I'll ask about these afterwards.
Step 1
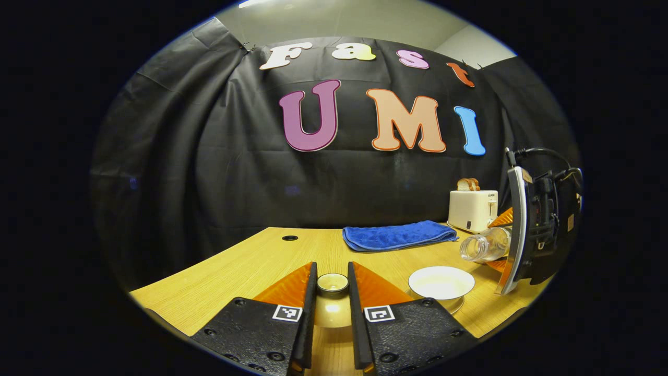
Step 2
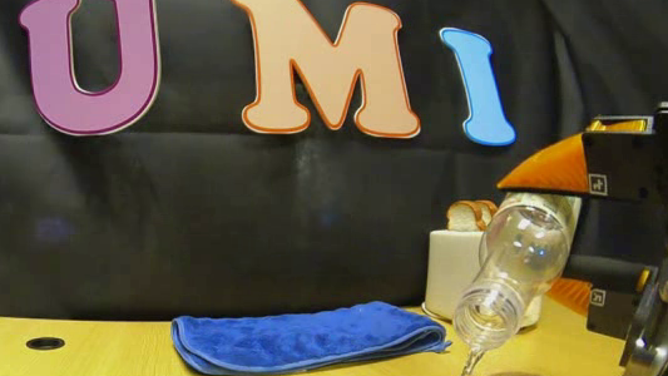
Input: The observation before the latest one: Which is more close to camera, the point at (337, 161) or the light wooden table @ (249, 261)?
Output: the light wooden table @ (249, 261)
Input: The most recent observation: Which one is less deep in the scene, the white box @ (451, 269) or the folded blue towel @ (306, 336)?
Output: the folded blue towel
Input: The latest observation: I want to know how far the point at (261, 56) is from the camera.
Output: 25.7in
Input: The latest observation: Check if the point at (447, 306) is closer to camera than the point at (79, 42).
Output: no
